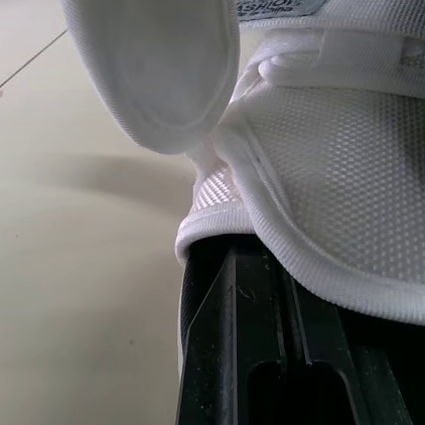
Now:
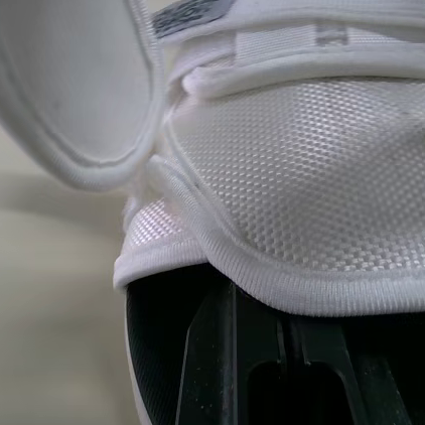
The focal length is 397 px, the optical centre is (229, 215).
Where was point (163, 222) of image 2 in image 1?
moved
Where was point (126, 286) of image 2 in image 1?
on the gripper
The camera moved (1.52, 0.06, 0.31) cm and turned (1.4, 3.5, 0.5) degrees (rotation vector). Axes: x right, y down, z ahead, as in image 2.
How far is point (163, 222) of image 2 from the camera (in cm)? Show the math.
Match in image 1: it moved, so can't triangulate
Depth by eye: about 8.2 cm
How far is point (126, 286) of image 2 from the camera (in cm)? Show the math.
Match in image 1: it moves with the camera, so can't triangulate
Depth by eye: about 8.6 cm
